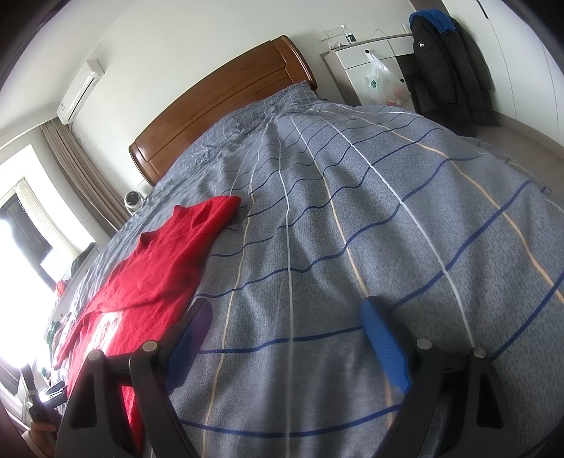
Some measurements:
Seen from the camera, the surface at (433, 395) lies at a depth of 1.6 in.
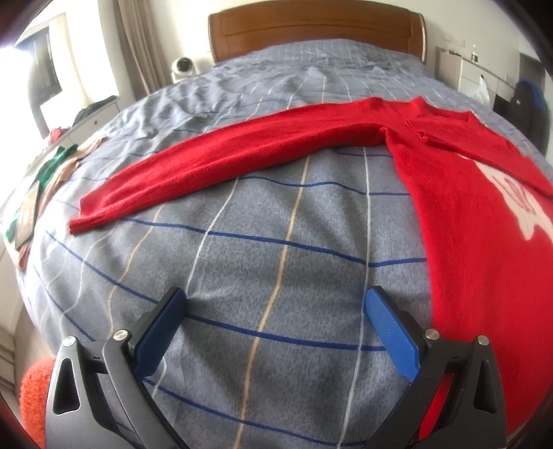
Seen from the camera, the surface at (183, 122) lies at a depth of 10.9 in.
